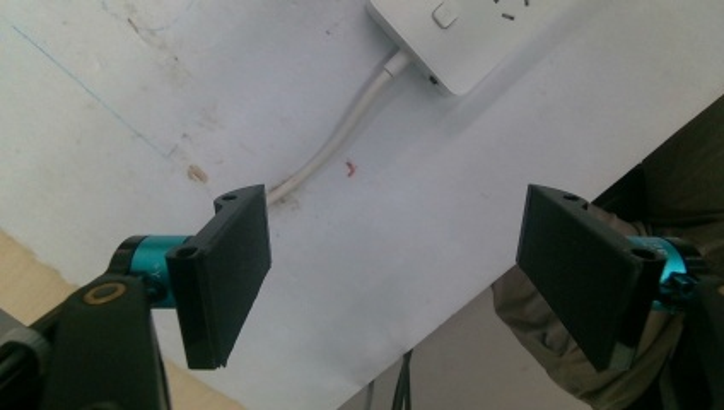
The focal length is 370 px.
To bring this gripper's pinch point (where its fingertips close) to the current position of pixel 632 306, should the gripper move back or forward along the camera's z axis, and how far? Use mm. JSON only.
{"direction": "back", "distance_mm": 40}

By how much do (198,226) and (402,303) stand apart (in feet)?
0.56

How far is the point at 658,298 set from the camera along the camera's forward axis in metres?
0.07

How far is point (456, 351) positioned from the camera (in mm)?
1069

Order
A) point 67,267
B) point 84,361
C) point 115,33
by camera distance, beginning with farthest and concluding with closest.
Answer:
point 67,267 > point 115,33 > point 84,361

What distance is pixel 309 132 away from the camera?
0.862 ft

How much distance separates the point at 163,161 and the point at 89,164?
54 mm

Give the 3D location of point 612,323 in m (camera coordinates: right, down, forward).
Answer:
(0.051, 0.024, 0.074)

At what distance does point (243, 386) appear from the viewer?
1.067 feet

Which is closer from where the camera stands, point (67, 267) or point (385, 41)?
point (385, 41)

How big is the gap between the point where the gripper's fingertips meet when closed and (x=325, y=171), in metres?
0.17

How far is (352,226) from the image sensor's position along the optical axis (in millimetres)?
284

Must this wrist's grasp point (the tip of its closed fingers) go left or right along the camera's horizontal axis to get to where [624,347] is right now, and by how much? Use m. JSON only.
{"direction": "right", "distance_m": 0.043}

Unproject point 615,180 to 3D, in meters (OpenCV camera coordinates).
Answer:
(0.189, -0.019, 0.274)

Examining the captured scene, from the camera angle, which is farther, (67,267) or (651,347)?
(651,347)

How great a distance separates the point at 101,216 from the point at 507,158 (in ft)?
1.01

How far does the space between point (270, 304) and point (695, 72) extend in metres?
0.35

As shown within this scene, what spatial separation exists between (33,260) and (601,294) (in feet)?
1.30

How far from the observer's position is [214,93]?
25.5 cm

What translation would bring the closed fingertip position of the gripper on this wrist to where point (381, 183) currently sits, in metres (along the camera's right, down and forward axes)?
(0.004, -0.018, 0.163)

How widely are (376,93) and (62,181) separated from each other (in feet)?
0.79

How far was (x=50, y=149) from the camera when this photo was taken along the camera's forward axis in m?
0.27

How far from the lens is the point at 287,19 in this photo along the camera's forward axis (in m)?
0.24

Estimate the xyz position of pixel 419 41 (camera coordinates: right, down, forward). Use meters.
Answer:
(0.034, -0.098, 0.221)

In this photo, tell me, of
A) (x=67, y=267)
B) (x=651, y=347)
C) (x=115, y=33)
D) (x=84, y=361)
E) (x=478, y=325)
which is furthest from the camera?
(x=478, y=325)

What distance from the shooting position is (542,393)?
110.8 cm
